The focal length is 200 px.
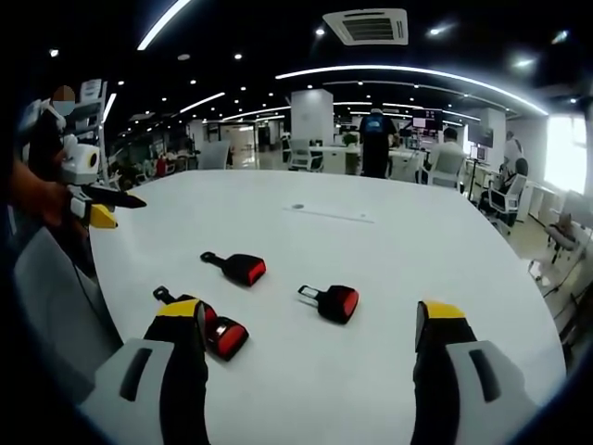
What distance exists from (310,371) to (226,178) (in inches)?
49.19

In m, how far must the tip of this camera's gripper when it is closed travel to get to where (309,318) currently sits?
0.149

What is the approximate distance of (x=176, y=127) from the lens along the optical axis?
18.233 feet

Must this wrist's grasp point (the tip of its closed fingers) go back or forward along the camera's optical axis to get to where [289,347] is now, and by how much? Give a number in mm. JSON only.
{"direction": "forward", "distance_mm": 81}

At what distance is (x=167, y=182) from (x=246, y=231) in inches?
52.68

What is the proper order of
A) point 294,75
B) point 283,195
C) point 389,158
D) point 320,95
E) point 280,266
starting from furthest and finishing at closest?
point 320,95 → point 294,75 → point 389,158 → point 283,195 → point 280,266

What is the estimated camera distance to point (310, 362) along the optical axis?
0.610ft

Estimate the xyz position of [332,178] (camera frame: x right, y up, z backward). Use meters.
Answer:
(0.167, 0.226, -1.103)

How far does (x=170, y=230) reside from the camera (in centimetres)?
51.6

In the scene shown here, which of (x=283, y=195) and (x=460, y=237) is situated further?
(x=283, y=195)

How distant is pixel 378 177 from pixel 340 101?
454.4 cm

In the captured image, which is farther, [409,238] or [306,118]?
[306,118]

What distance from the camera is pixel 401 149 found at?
3.092 m

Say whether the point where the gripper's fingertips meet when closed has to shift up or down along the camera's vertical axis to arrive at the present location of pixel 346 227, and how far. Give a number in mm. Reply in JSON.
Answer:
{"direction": "up", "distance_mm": 36}

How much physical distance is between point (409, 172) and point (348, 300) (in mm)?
3245

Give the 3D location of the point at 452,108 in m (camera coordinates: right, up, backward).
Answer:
(4.868, 3.577, -4.212)

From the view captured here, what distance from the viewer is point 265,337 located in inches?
8.62

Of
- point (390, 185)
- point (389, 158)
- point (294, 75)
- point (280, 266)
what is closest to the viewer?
point (280, 266)

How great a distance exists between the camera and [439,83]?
10.366 ft

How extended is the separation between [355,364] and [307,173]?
1.148 metres

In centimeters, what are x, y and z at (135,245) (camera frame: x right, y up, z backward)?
(-49.5, -8.1, -42.0)

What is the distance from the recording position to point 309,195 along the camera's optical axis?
799mm

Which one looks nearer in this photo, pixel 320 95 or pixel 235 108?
pixel 320 95

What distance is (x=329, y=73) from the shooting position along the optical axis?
4.335 m

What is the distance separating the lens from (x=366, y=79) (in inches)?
166.51

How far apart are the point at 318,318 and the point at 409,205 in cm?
59.6

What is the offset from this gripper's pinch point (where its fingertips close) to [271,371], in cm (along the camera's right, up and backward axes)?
(-4.1, -11.5, -4.8)
